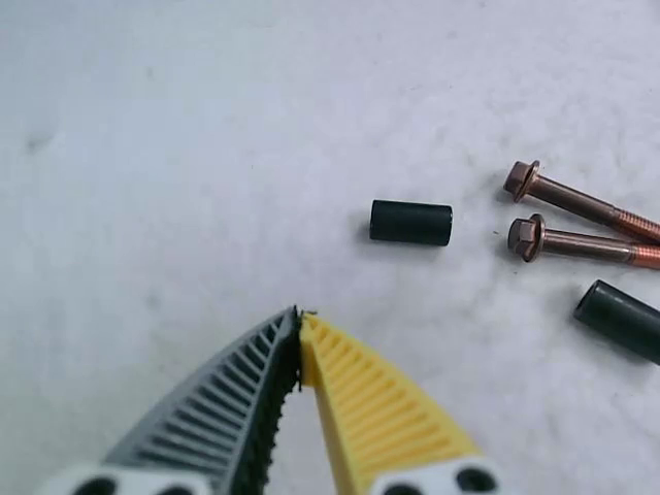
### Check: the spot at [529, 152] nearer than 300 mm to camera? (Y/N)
Y.

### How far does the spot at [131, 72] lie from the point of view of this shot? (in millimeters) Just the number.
247

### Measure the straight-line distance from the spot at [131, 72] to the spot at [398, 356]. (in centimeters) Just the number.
19.8

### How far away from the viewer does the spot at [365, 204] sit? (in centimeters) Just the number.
20.5

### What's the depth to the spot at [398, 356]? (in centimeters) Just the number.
17.3

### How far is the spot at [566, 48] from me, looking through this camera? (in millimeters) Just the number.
247

